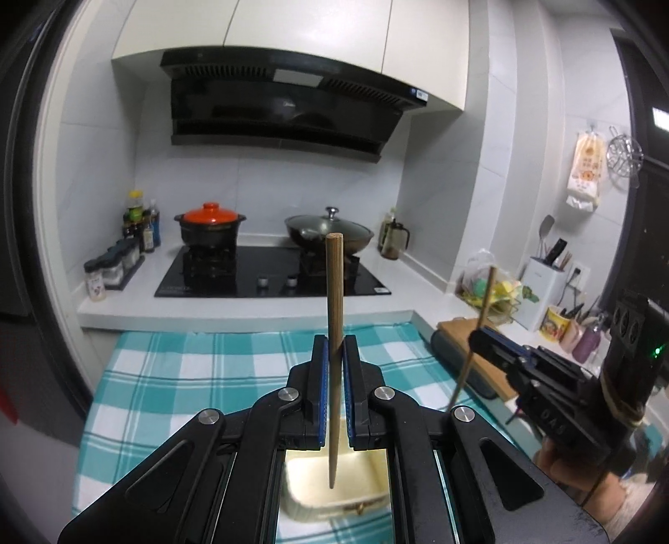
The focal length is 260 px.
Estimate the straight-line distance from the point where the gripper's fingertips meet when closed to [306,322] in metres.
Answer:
0.553

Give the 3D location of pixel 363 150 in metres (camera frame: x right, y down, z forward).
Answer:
(0.135, -0.540, 1.001)

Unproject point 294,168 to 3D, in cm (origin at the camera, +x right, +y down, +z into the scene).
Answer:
(-16.3, -46.6, 103.8)

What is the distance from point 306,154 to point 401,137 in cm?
48.7

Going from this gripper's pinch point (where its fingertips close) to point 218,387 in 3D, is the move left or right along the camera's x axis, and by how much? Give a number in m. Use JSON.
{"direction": "left", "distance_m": 0.233}

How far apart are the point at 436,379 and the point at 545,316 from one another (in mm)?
563

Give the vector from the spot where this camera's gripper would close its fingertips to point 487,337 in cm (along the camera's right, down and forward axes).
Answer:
(11.4, 1.0, 3.0)

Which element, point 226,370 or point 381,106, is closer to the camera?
point 226,370

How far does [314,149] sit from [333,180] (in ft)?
0.570

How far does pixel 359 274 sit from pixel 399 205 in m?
0.498

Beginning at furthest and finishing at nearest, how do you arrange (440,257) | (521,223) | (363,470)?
(440,257), (521,223), (363,470)

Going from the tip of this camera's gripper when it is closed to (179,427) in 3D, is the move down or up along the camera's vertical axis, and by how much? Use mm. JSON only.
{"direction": "down", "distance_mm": 235}

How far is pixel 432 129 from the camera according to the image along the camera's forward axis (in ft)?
3.102

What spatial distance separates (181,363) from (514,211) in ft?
3.845

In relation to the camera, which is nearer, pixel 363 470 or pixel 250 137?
pixel 363 470

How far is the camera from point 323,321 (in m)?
0.688

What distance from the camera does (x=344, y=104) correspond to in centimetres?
79.7

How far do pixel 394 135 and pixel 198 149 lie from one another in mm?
903

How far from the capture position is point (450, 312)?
79.4 centimetres

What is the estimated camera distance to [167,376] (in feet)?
1.450

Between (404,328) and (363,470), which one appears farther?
(404,328)

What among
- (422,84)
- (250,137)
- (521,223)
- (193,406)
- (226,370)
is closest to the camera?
(193,406)

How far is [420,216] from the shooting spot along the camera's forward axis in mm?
1088

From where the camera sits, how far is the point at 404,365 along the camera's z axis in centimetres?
61.4

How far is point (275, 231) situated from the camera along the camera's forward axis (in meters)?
1.138

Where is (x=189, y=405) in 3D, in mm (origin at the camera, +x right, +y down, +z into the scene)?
(-274, 246, 395)

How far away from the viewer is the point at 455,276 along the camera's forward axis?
3.010 feet
